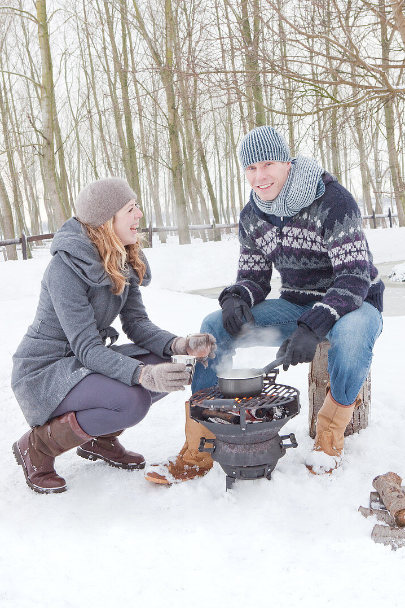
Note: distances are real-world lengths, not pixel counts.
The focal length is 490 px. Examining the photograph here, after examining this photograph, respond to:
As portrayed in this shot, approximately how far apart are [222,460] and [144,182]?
39.2 meters

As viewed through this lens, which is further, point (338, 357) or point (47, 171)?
point (47, 171)

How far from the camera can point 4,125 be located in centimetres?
1666

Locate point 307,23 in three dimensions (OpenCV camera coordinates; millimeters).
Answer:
(1244, -3306, 5781)

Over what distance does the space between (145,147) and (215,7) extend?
15.0m

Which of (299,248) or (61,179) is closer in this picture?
(299,248)

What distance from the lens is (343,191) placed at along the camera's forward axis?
2.56 metres

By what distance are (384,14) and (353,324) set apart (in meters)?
4.97

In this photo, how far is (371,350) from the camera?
2.35 meters

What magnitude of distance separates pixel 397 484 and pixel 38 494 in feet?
5.47

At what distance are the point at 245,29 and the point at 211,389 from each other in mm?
7270

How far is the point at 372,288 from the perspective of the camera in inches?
100

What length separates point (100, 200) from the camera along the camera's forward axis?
7.99 ft

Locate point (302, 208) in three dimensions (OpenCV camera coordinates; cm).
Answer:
(53, -51, 260)

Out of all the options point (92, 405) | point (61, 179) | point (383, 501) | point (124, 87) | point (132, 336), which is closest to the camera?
point (383, 501)

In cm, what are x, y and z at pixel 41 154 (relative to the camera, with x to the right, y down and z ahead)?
(-372, -344, 1132)

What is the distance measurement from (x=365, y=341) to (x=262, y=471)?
2.50 feet

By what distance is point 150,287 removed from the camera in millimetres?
9267

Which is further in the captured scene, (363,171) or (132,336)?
(363,171)

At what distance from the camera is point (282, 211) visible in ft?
8.60

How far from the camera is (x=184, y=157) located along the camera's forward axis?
17.9 meters

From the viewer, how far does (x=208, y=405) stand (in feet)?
6.62

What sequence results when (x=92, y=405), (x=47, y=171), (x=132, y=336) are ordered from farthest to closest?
(x=47, y=171)
(x=132, y=336)
(x=92, y=405)
